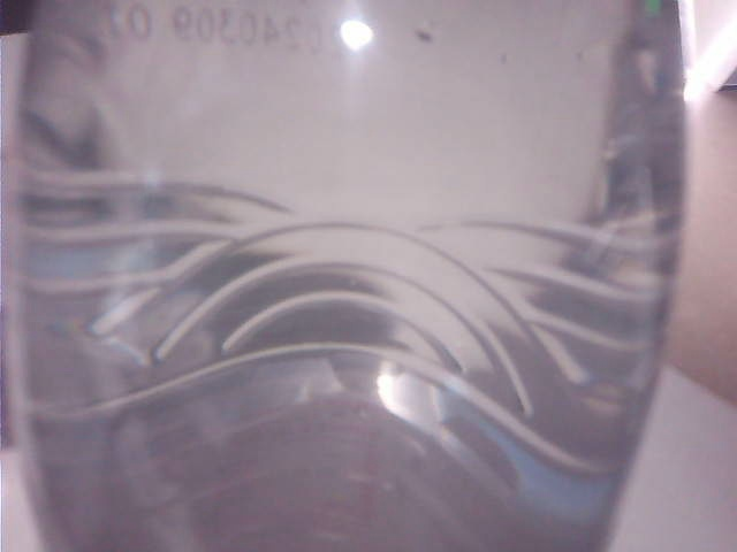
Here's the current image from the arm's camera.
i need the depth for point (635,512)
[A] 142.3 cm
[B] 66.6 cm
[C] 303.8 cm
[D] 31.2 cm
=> [D]
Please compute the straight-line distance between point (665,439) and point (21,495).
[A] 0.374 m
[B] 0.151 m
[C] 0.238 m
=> [A]
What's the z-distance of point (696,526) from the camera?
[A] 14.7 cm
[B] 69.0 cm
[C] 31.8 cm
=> [C]
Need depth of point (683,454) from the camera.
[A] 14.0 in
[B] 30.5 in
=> [A]
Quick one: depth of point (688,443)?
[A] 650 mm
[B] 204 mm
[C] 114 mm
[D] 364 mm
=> [D]
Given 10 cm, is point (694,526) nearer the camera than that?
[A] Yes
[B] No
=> [B]
